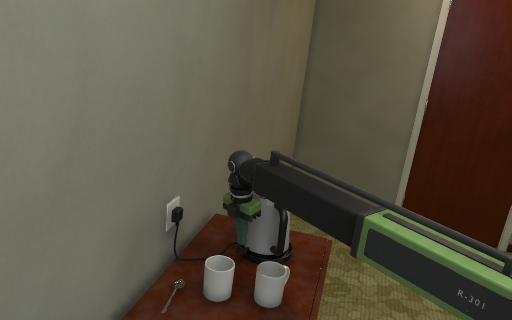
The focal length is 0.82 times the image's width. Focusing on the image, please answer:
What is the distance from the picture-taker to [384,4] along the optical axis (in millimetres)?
3128

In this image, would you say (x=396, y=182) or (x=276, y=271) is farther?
(x=396, y=182)

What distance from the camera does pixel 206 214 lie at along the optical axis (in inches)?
62.46

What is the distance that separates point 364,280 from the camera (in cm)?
275.1

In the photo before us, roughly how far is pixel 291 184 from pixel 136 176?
14.42 inches

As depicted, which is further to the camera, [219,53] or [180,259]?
[219,53]

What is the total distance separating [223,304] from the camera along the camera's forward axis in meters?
1.113

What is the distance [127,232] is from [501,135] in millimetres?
3060

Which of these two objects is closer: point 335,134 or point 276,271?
point 276,271

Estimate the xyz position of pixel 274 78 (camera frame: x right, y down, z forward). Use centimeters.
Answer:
(10.1, -44.4, 231.0)

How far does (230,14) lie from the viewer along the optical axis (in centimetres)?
143.0

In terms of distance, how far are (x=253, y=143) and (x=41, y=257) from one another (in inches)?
57.18

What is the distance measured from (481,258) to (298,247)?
0.789 metres

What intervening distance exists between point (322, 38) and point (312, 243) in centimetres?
223.0

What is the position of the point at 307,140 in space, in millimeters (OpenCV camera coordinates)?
(433, -164, 3563)

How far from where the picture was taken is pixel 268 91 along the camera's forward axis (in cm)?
222.5

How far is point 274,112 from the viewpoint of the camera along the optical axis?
248.8 centimetres

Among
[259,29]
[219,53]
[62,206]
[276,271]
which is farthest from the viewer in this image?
[259,29]

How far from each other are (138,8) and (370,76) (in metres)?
2.689

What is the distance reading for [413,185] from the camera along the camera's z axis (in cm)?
343.9

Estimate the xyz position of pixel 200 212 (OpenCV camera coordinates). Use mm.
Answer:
(-198, 188, 1514)

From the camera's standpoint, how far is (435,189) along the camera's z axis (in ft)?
11.162

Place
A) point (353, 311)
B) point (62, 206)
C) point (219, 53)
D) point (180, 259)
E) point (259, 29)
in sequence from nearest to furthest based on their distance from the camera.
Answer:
point (62, 206) < point (180, 259) < point (219, 53) < point (259, 29) < point (353, 311)
